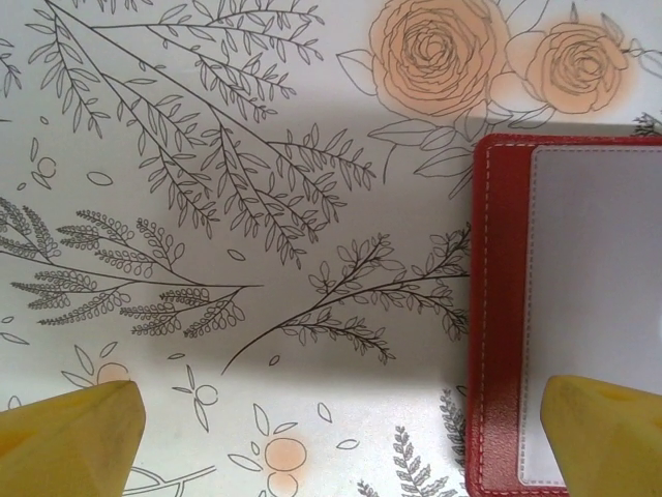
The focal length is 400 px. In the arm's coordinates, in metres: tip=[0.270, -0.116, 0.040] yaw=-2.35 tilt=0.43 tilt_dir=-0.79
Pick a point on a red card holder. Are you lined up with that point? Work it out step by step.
Red card holder: pixel (502, 161)
Spot straight below the gripper: (341, 361)
Offset right in the picture ≈ 0.044 m
Offset up in the picture ≈ 0.058 m
Picture right, in the arm's axes = (cos(yaw), sin(yaw)) = (cos(-2.35), sin(-2.35)) = (-0.703, -0.711)
Picture up, in the arm's axes = (-sin(yaw), cos(yaw)) = (0.711, -0.703)
Move = offset right × picture right + offset up × picture up = 0.044 × (-0.703, -0.711) + 0.058 × (0.711, -0.703) = (0.010, -0.072) m
Goal = tip + move = (0.270, -0.116) + (0.010, -0.072) = (0.280, -0.188) m
Distance to move = √(0.010² + (-0.072)²) = 0.073 m
Lined up (within 0.02 m)? 0.073 ≥ 0.02, so no
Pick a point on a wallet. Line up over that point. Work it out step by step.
Wallet: pixel (566, 230)
Spot straight below the gripper: (341, 361)
Offset right in the picture ≈ 0.062 m
Offset up in the picture ≈ 0.039 m
Picture right, in the arm's axes = (cos(yaw), sin(yaw)) = (cos(-2.35), sin(-2.35)) = (-0.703, -0.711)
Picture up, in the arm's axes = (-sin(yaw), cos(yaw)) = (0.711, -0.703)
Move = offset right × picture right + offset up × picture up = 0.062 × (-0.703, -0.711) + 0.039 × (0.711, -0.703) = (-0.016, -0.071) m
Goal = tip + move = (0.270, -0.116) + (-0.016, -0.071) = (0.254, -0.187) m
Distance to move = √((-0.016)² + (-0.071)²) = 0.073 m
Lined up already (within 0.02 m)? 0.073 ≥ 0.02, so no
